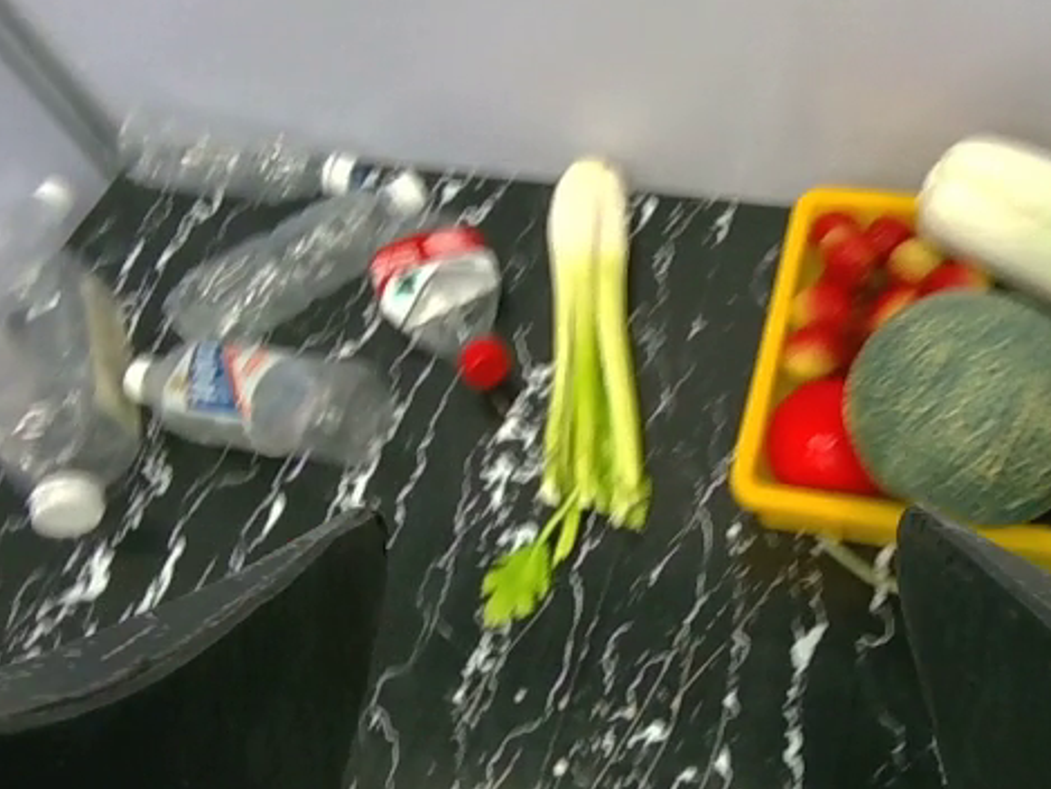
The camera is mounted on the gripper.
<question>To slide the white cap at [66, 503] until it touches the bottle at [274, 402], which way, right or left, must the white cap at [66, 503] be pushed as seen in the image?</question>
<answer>right</answer>
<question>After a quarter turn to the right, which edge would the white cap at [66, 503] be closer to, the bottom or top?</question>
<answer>top</answer>
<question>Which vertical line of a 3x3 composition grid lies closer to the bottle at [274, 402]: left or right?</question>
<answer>left</answer>
